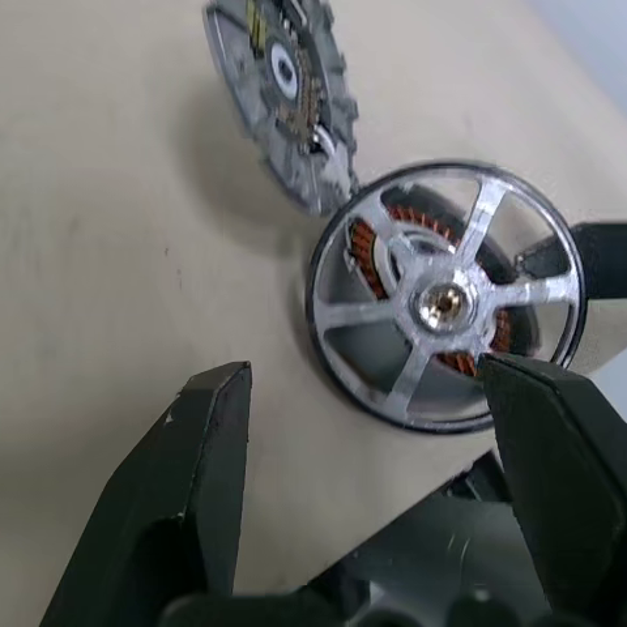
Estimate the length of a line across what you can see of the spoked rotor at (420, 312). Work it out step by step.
True size ≈ 8.7 cm
Edge pixels: (335, 379), (553, 208)
Apparent size = √((553 - 335)² + (379 - 208)²) = 277 px
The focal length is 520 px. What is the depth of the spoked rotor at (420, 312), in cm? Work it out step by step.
Distance = focal length × true size / apparent size = 520 × 8.7 / 277 = 16.3 cm
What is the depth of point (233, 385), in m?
0.092
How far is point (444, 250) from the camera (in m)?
0.165
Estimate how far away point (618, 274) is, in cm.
19.6
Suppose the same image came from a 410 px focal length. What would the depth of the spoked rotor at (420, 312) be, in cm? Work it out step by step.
Distance = focal length × true size / apparent size = 410 × 8.7 / 277 = 12.9 cm
